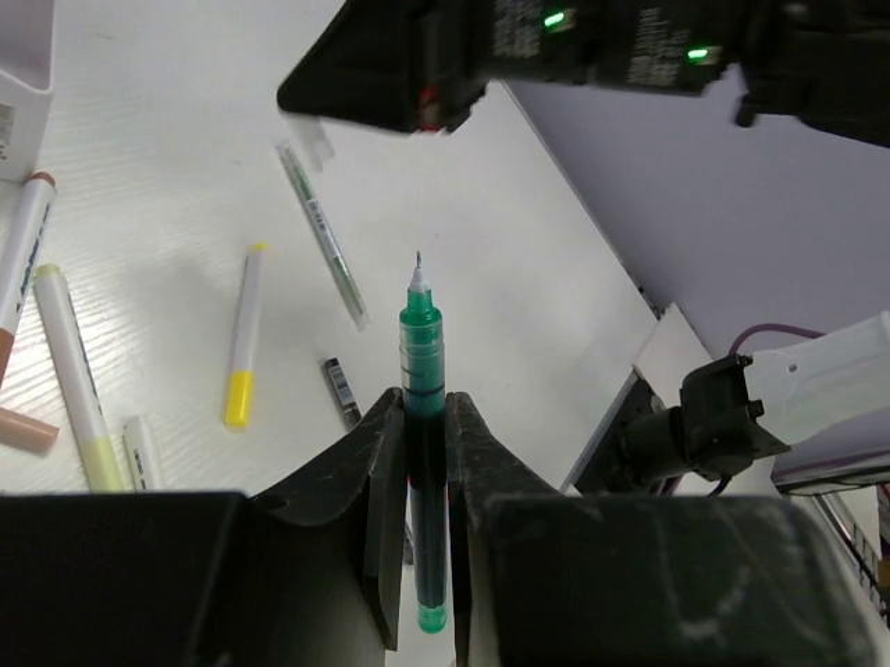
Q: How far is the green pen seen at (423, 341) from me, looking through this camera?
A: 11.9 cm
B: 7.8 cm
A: A
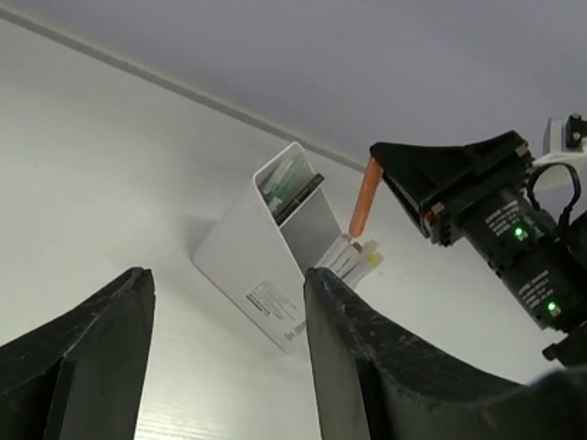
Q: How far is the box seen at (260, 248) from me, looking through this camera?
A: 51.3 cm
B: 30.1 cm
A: A
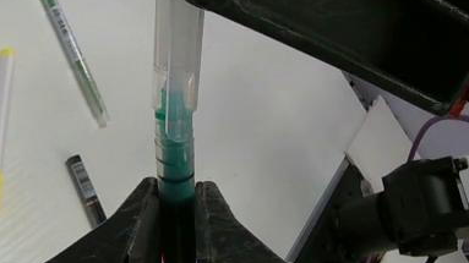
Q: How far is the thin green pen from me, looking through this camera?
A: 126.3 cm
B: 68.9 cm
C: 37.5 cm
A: C
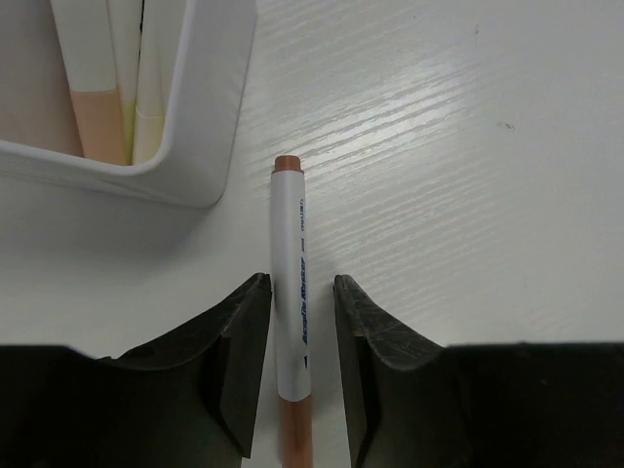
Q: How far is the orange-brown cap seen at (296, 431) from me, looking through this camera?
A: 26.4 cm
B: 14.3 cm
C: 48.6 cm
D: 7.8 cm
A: B
